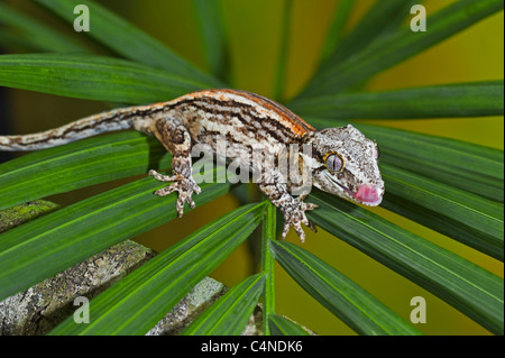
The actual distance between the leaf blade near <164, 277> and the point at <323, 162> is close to 94mm.
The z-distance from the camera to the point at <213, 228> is 249mm.
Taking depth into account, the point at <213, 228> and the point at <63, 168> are 59mm apart.
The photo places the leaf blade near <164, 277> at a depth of 227mm.
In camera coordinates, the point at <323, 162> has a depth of 291mm.
